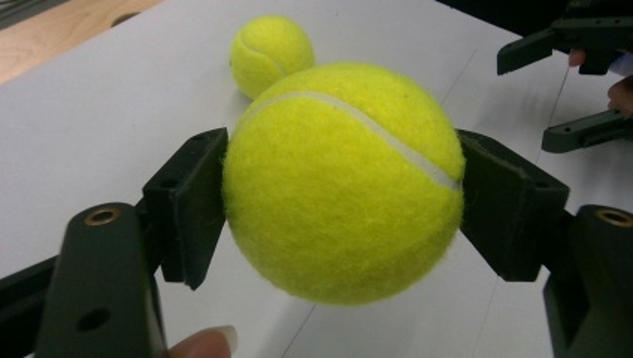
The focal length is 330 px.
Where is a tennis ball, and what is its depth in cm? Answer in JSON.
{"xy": [341, 187], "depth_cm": 7.8}
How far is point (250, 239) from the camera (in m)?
0.09
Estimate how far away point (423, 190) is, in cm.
8.0
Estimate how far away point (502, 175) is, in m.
0.08
